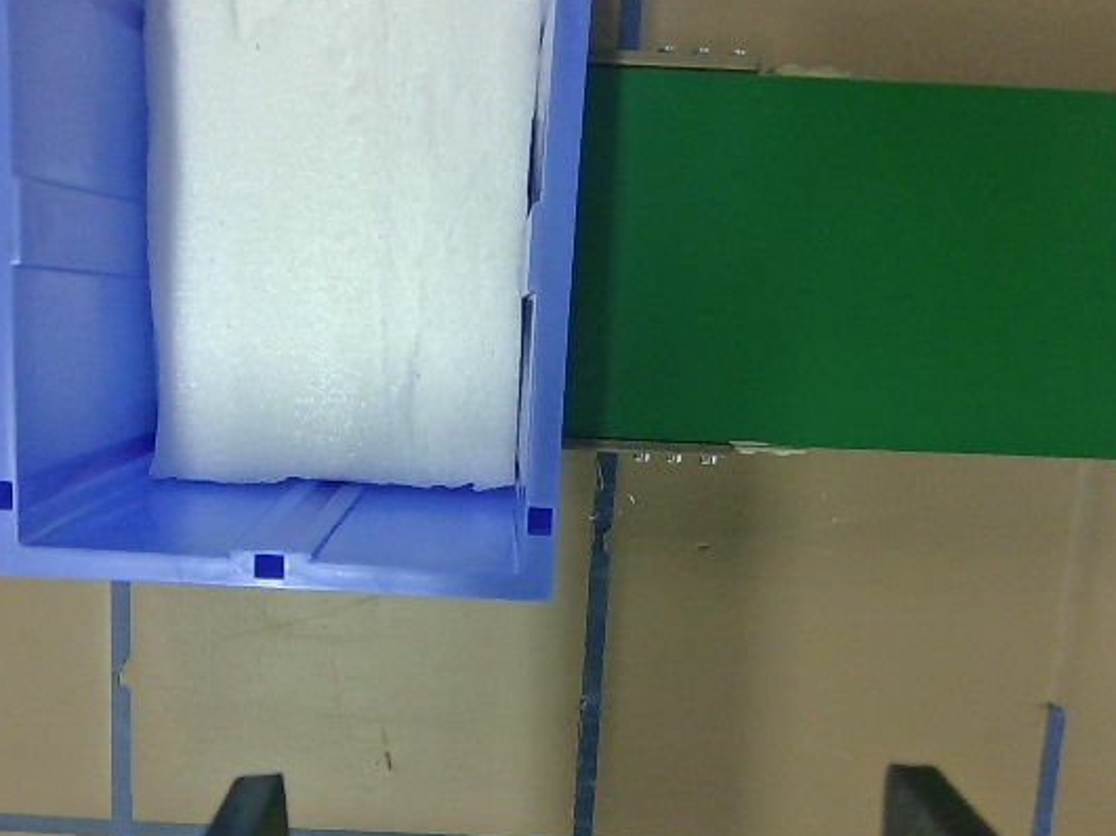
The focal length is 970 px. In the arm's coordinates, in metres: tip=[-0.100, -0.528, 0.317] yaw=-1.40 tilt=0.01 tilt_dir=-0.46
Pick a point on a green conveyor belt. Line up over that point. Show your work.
Green conveyor belt: pixel (824, 263)
Spot straight below the gripper: (536, 553)
Error right in the image ≈ 0.122 m
Error up in the image ≈ 0.105 m
Image right, in the arm's axes = (cos(yaw), sin(yaw)) = (cos(-1.40), sin(-1.40)) = (0.170, -0.985)
Image up, in the arm's axes = (-sin(yaw), cos(yaw)) = (0.985, 0.170)
Move = error right × image right + error up × image up = 0.122 × (0.170, -0.985) + 0.105 × (0.985, 0.170) = (0.124, -0.102) m
Goal = tip + move = (-0.100, -0.528) + (0.124, -0.102) = (0.024, -0.630) m
Length of the move = √(0.124² + (-0.102)²) = 0.161 m
Lined up before the move (within 0.02 m)? 0.161 ≥ 0.02, so no
